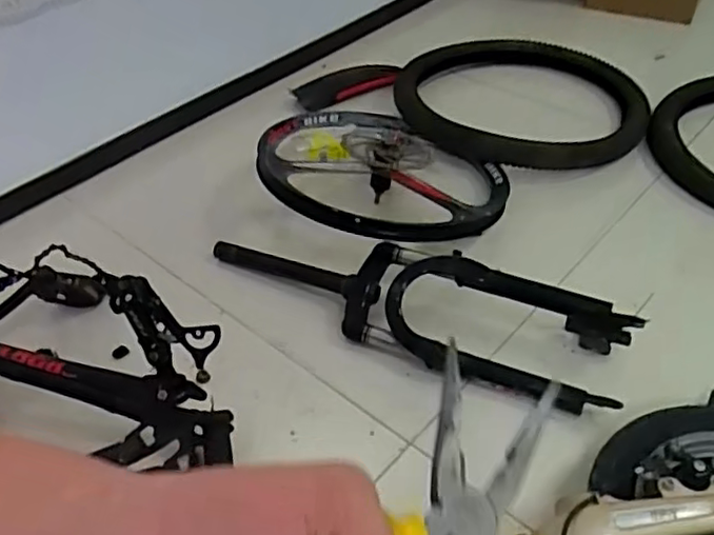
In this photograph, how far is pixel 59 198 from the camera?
1.157 metres

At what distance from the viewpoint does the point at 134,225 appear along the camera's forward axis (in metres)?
1.108

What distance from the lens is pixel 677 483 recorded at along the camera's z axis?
646mm

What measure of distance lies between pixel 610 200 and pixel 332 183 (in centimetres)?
47.5

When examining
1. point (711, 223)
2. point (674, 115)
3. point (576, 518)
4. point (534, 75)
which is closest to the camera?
point (576, 518)

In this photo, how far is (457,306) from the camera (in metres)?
0.902

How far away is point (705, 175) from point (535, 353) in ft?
1.745

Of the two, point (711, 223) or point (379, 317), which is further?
point (711, 223)

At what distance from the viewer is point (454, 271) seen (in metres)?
0.898

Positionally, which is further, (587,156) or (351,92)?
(351,92)

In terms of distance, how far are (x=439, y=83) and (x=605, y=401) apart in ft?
2.694

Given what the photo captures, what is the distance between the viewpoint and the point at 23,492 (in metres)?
0.177

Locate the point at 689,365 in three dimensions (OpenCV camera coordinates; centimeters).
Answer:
(42.5, 12.6, 86.1)

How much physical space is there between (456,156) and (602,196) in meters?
0.262

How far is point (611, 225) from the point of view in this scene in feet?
3.576

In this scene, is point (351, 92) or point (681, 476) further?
point (351, 92)

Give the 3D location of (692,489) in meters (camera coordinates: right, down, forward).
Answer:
(0.321, 0.212, 0.644)

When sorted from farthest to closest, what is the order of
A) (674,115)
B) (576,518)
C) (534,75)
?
(534,75), (674,115), (576,518)

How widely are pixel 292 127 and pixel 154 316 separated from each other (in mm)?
562

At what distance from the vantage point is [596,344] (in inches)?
35.10

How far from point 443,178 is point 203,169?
41.3 cm

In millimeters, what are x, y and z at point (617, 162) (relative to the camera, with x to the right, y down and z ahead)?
(473, -190, 1219)

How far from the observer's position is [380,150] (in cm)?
109.8
